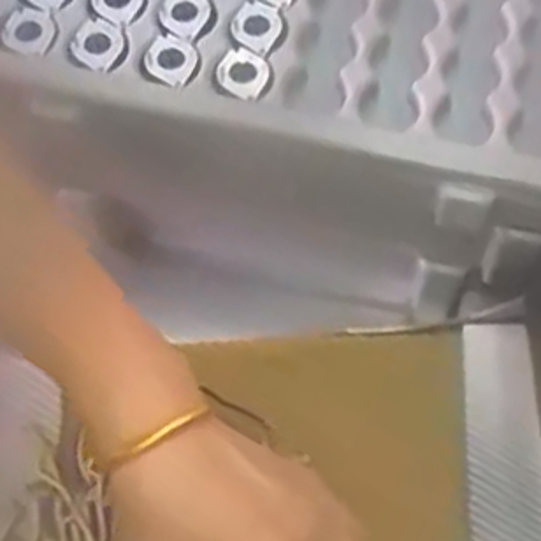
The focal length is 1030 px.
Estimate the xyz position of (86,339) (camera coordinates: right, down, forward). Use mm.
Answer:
(-69, 26, 398)

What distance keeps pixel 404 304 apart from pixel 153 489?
23.7cm

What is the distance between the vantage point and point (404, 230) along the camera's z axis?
496 millimetres

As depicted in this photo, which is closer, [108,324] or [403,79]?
[108,324]

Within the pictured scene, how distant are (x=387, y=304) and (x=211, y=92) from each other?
6.80 inches

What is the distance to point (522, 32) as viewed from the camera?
1.643ft

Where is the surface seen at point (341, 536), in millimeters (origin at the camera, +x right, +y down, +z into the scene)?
(28, 103, 404)

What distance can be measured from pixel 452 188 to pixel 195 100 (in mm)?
126

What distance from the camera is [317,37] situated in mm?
504

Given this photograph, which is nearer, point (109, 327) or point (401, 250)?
point (109, 327)

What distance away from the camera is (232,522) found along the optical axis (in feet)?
1.231

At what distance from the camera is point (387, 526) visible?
46.5 centimetres

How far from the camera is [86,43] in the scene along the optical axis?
503 millimetres

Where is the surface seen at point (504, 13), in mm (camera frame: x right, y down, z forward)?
(118, -130, 507)

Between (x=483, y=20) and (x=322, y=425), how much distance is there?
0.217 metres

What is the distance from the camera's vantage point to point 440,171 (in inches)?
17.89

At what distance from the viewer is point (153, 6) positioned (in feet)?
1.680

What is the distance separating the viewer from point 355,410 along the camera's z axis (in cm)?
48.7

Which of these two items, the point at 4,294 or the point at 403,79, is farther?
the point at 403,79

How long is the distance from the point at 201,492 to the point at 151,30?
0.774 feet

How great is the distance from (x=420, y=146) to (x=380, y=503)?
0.533ft
